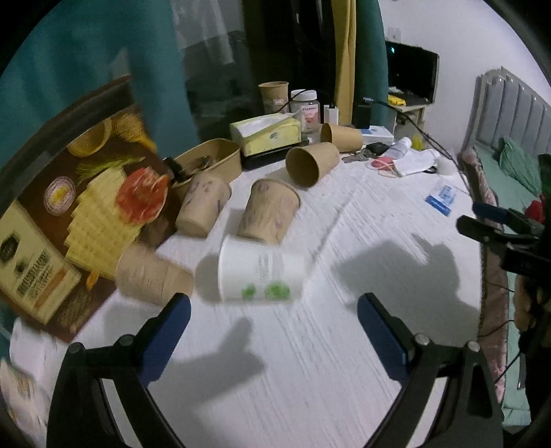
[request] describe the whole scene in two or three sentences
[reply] Several tan paper cups lie or stand on a white tabletop, along with a white cup with green marks lying on its side. Dark gripper fingers reach in from the bottom, and a box with food pictures sits on the left. A bottle, a tissue pack and other clutter are at the back, with a bed and a monitor in the room beyond.
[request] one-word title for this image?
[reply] Cups
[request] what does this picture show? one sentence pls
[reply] A two-fingered gripper is held over a cluttered white table with several paper cups on it.
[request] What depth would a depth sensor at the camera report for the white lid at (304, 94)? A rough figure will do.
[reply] 44 centimeters, roughly.
